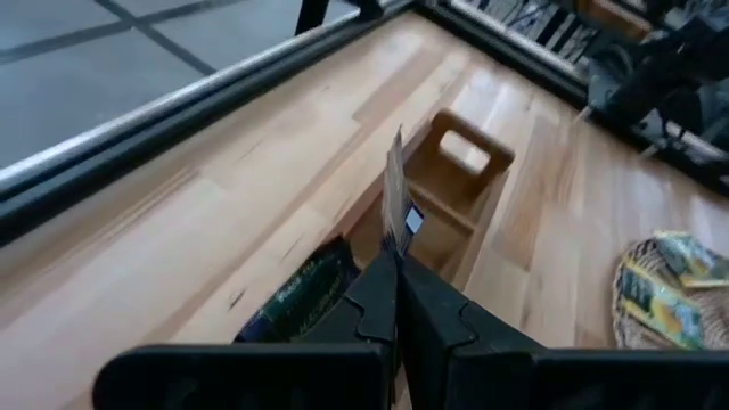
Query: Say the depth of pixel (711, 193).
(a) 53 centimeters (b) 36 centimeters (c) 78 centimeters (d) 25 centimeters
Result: a
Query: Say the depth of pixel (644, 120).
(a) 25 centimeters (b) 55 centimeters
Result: b
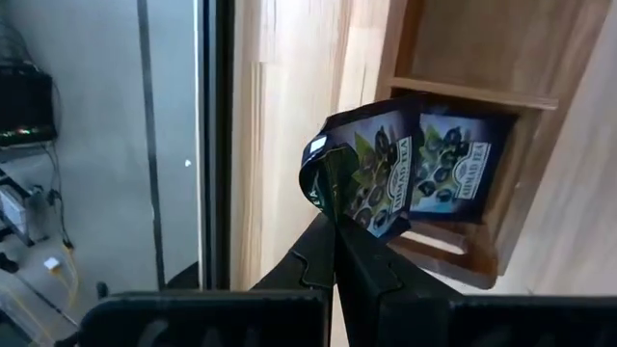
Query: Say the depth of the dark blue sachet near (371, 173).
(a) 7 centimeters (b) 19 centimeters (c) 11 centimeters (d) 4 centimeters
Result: c
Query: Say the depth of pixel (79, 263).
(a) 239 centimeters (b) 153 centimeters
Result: a
